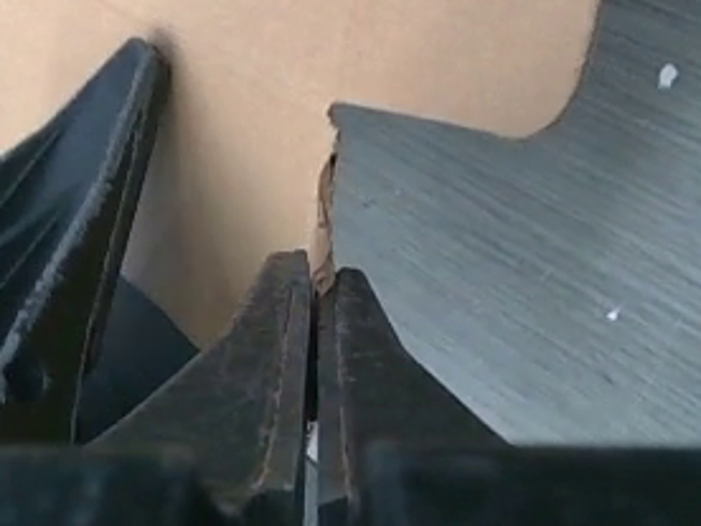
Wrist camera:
**Question:** Which is farther out, the point at (356, 146) or the point at (681, 491)?
A: the point at (356, 146)
B: the point at (681, 491)
**Answer:** A: the point at (356, 146)

**Question:** What is the depth value of the point at (674, 392)?
A: 15.8 cm
B: 23.7 cm
**Answer:** B: 23.7 cm

**Question:** Let me know whether the point at (547, 204) is farther from the camera than 20 cm.
A: Yes
B: No
**Answer:** A: Yes

**Question:** In terms of distance to the camera, which is greater: the point at (516, 260) or the point at (194, 257)?
A: the point at (516, 260)
B: the point at (194, 257)
**Answer:** A: the point at (516, 260)

**Question:** Find the depth of the point at (217, 219).
A: 2.6 cm
B: 10.6 cm
C: 21.4 cm
D: 5.2 cm
**Answer:** C: 21.4 cm

**Question:** From the point at (547, 204), how far is the point at (674, 392)?
A: 3.7 cm
B: 5.2 cm
C: 1.8 cm
D: 2.6 cm
**Answer:** B: 5.2 cm

